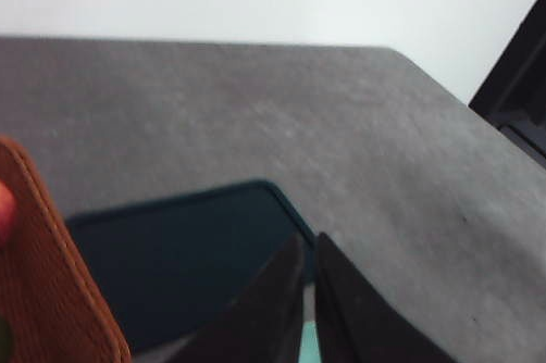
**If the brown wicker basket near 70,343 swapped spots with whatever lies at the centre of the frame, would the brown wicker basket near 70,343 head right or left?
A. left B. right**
B

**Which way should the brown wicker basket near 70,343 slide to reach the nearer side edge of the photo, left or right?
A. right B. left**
B

